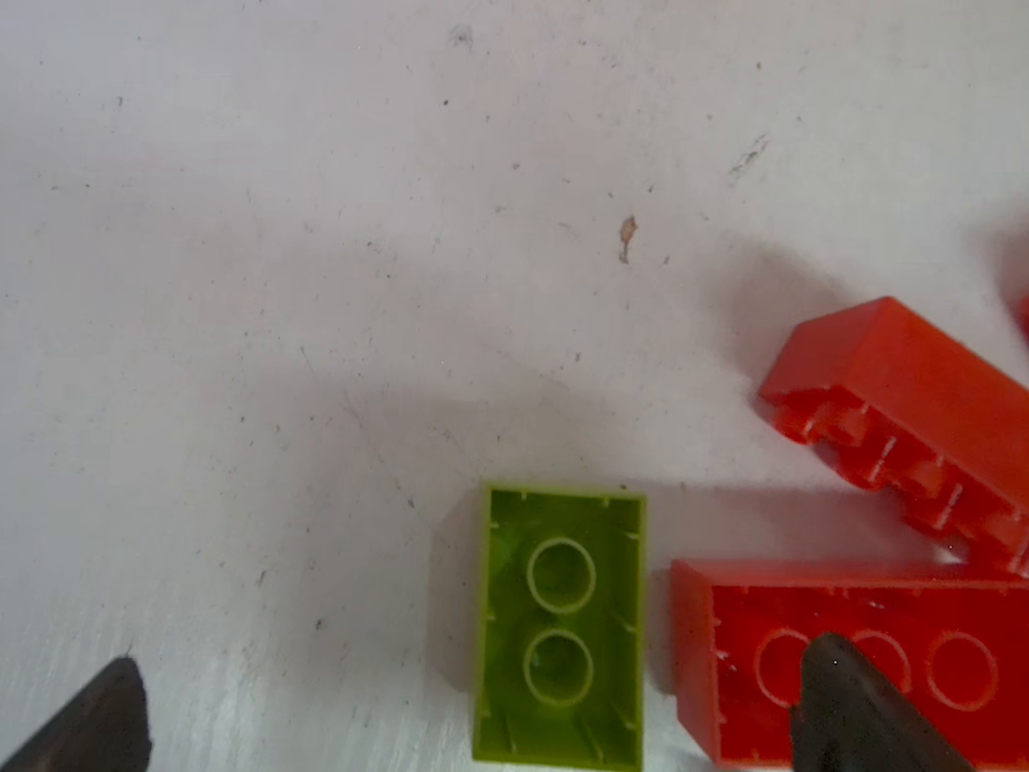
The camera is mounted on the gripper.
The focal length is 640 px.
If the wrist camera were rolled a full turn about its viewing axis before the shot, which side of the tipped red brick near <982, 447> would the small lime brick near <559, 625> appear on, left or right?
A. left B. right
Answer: A. left
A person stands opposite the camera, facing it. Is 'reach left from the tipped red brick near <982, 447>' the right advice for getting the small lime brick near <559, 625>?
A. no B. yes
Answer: A. no
